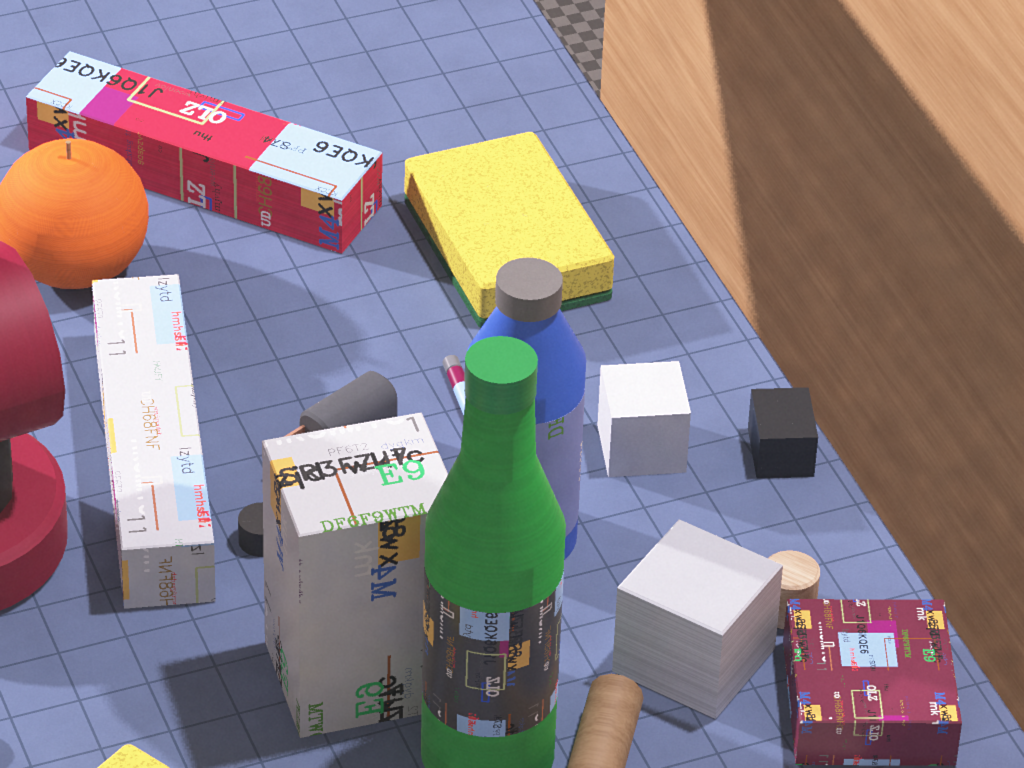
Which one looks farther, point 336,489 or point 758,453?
point 758,453

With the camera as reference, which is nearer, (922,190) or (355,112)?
(355,112)

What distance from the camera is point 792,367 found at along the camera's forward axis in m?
2.806

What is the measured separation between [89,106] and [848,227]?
2.135ft

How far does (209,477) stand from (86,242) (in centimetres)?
14.5

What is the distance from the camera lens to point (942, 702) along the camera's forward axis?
187.4 centimetres

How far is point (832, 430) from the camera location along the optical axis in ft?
9.065

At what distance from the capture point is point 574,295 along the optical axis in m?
2.111

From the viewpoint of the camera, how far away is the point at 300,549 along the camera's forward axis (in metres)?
1.809

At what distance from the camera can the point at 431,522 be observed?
5.853 ft

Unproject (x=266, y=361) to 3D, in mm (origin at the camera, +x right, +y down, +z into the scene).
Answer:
(-121, -11, 2081)

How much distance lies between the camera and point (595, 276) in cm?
210.9

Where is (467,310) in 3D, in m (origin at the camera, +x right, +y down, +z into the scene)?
(-0.022, -0.037, 2.115)

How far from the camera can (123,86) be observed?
2188mm

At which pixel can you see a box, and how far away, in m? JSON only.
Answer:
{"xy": [153, 443], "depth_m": 1.975}

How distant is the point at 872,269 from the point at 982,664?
256mm

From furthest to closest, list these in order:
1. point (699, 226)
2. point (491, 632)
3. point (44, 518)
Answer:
point (699, 226), point (44, 518), point (491, 632)

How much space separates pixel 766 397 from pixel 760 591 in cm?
16.8
